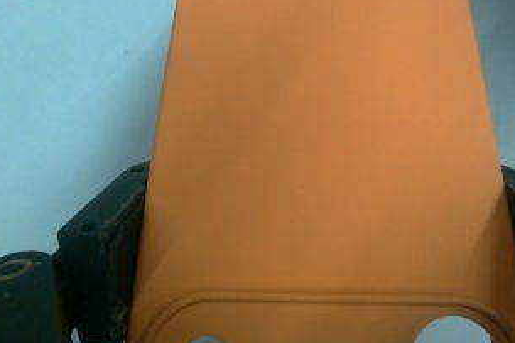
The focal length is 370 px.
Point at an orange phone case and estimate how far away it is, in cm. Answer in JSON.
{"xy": [326, 232], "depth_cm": 7.2}
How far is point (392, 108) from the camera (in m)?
0.082
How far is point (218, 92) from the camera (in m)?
0.082
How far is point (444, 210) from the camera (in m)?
0.075
